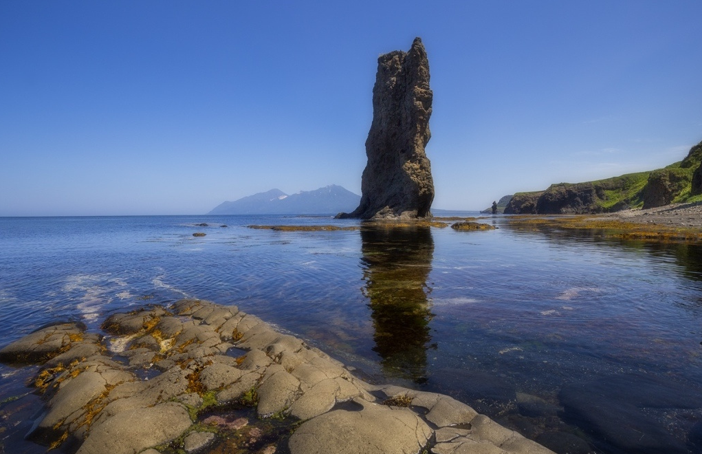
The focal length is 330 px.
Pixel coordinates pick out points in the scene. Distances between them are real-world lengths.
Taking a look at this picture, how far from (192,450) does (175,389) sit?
2.34m

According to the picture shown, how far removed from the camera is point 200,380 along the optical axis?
8.30 meters

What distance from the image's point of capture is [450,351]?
34.9 feet

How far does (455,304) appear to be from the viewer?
51.8 feet

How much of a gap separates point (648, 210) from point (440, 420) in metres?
103

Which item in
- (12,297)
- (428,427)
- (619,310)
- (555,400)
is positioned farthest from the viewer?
(12,297)

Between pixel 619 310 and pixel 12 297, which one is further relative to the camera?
pixel 12 297

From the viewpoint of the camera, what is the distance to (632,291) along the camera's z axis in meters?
17.0

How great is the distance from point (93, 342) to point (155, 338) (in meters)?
2.14

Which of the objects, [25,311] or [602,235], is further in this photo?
[602,235]

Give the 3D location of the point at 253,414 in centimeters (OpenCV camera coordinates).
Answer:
(-216, 417, 715)

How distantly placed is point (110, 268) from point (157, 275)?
7.02 m

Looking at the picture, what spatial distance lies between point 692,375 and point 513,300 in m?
7.45

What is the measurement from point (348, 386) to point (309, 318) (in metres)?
7.03

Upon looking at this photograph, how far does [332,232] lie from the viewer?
65060 millimetres

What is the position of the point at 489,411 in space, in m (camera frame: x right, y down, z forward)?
(3.13, 4.16, 7.38)

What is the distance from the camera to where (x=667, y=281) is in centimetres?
1869

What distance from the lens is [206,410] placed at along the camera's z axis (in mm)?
7235

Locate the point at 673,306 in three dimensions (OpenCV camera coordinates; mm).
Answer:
(13829, 3451, 14397)

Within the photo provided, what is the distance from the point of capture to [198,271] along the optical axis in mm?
26901

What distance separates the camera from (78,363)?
9.54 meters

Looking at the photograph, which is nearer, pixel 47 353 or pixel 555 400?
pixel 555 400

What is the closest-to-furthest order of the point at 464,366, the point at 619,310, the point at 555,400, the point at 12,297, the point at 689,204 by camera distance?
the point at 555,400 < the point at 464,366 < the point at 619,310 < the point at 12,297 < the point at 689,204
